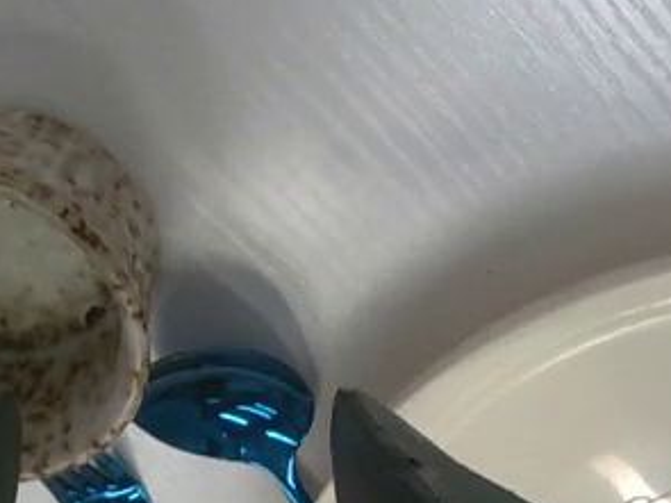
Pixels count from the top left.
1. Looking at this photo, what's the depth of point x=310, y=342? (in cm) Answer in JSON.
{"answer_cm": 20.5}
2. Is point x=319, y=454 located more distant from the camera compared to point x=585, y=171? Answer in JSON.
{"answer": true}
3. What distance is point x=317, y=62 from the camera at? (in cm) Answer in JSON.
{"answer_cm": 17.4}
4. More than 10 cm between the camera and point x=292, y=112? Answer in JSON.
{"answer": true}
5. For the log: distance between point x=203, y=80 and point x=319, y=454? (in cm) Answer in JSON.
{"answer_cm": 9.7}
6. Determine whether point x=597, y=71 is located at a distance greater than 10 cm from the camera. Answer in JSON.
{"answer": true}
